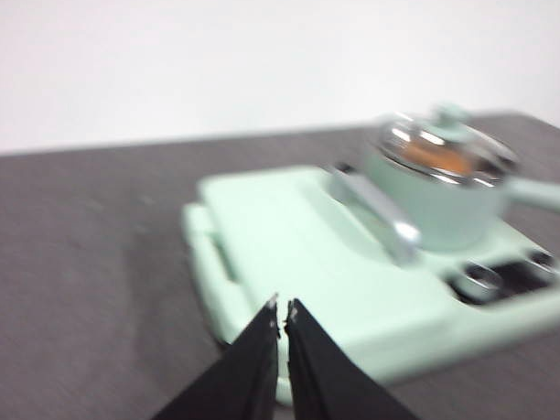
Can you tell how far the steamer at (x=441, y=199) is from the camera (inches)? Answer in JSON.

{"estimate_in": 15.9}

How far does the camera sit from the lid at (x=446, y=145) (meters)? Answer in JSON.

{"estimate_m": 0.431}

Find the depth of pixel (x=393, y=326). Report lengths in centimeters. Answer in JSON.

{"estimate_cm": 30.6}

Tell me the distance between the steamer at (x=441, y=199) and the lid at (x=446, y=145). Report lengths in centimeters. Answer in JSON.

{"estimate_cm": 6.5}

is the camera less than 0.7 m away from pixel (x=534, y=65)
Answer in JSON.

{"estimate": false}

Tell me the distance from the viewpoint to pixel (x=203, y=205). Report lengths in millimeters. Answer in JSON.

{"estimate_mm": 440}

